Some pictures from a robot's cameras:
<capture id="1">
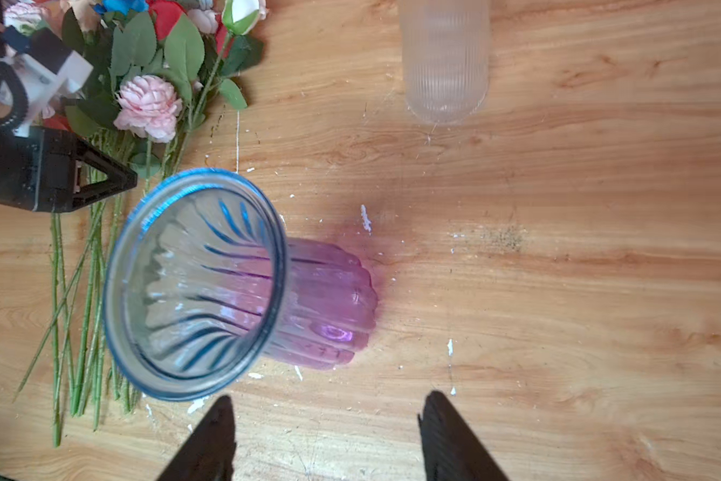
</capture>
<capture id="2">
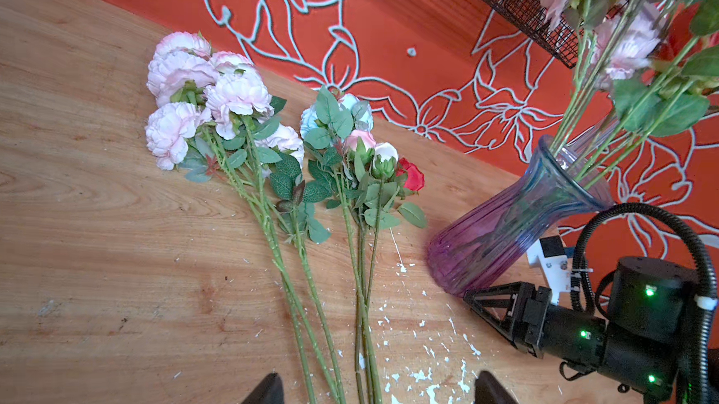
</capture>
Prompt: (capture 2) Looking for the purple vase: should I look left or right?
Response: Right.

